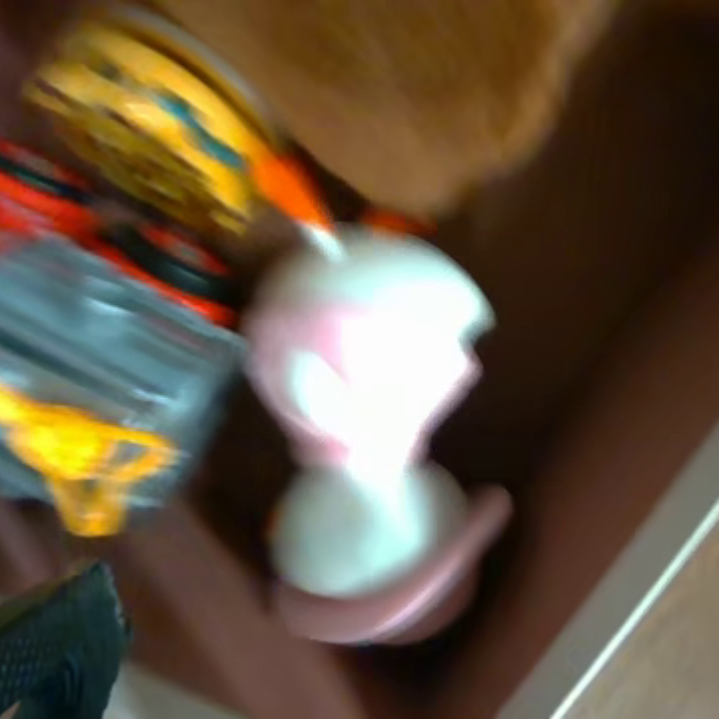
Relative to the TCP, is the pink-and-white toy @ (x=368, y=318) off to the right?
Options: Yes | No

No

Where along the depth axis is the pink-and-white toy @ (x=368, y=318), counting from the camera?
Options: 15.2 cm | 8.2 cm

15.2 cm

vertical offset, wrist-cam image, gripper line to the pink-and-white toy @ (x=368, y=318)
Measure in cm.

Up 1.4 cm.

